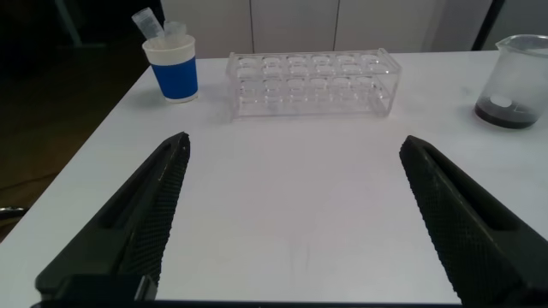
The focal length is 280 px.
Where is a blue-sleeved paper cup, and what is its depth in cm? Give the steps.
Location: (172, 61)
Edges: (154, 72), (196, 67)
Apparent size = √((196 − 154)² + (72 − 67)²) = 42 px
Actual size ≈ 6.3 cm
Depth = focal length × actual size / apparent size = 280 × 6.3 / 42 = 42.0 cm
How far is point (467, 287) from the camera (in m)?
0.08
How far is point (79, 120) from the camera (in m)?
1.85
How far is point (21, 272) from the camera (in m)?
0.24
